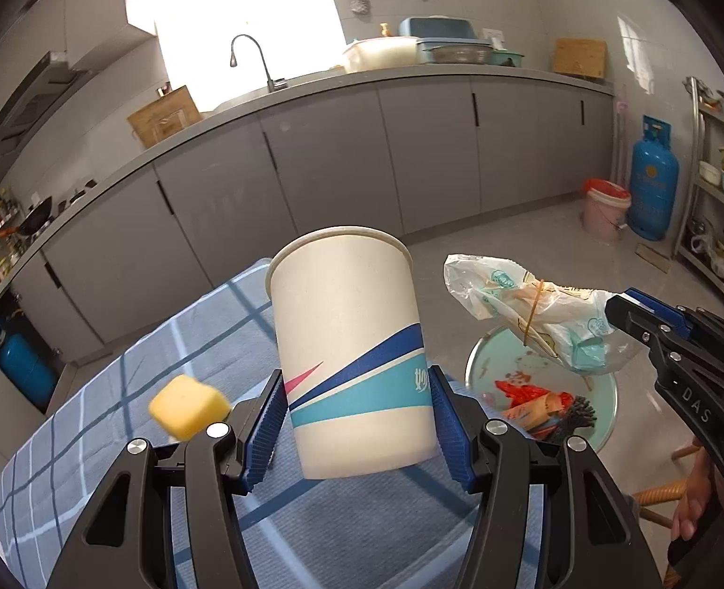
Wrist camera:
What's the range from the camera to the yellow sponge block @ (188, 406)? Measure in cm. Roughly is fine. Approximately 18 cm.
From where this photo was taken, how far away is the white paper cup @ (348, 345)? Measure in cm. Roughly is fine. It's roughly 9 cm from the lens.
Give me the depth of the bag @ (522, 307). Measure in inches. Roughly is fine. Roughly 7 in.
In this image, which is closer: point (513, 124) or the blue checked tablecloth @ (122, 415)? Looks like the blue checked tablecloth @ (122, 415).
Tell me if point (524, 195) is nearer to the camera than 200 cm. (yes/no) Yes.
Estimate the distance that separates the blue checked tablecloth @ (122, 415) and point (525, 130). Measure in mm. About 1611 mm.
